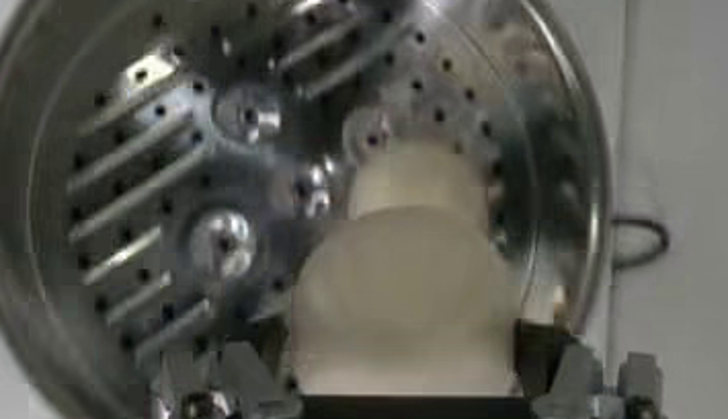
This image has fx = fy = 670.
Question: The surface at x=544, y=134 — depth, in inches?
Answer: approximately 14.9 in

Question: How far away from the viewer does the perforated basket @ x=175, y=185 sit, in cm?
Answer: approximately 36.7 cm

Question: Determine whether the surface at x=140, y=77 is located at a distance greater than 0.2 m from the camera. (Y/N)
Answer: Y

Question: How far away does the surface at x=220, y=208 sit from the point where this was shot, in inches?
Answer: approximately 14.6 in

